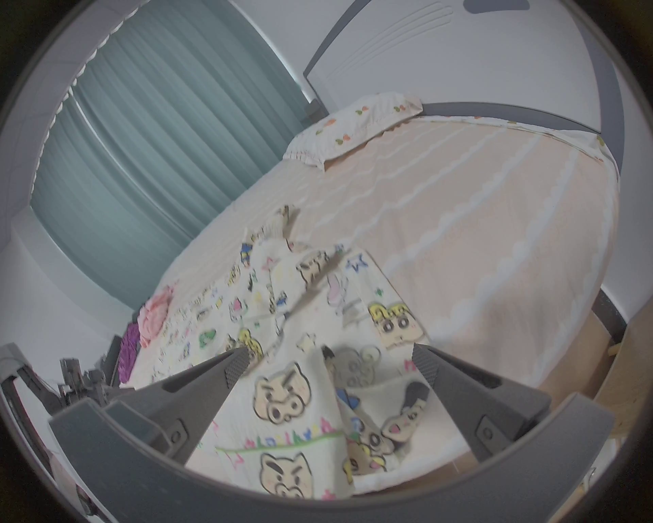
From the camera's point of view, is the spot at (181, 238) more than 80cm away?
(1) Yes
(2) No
1

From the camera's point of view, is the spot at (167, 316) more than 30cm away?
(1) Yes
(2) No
1

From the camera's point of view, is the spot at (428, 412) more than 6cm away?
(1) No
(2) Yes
2

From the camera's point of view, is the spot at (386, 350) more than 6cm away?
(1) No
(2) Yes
2

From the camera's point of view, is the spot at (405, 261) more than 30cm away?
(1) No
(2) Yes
1

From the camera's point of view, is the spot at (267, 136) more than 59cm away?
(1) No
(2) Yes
2

